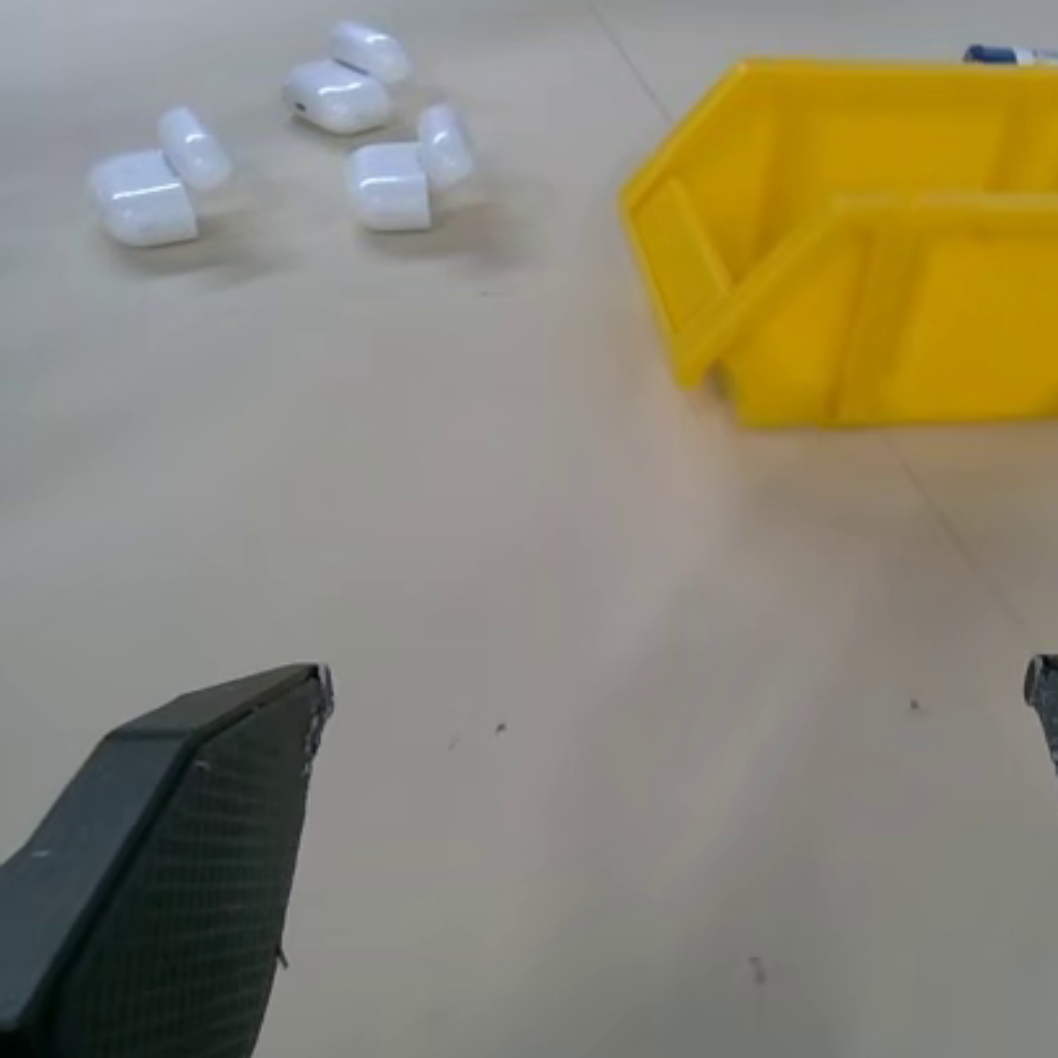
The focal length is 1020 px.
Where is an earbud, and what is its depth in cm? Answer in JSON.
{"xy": [138, 190], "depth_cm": 36.9}
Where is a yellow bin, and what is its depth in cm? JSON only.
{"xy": [891, 244], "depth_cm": 26.5}
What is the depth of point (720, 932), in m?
0.189
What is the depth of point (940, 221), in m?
0.258
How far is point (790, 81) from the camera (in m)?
0.329
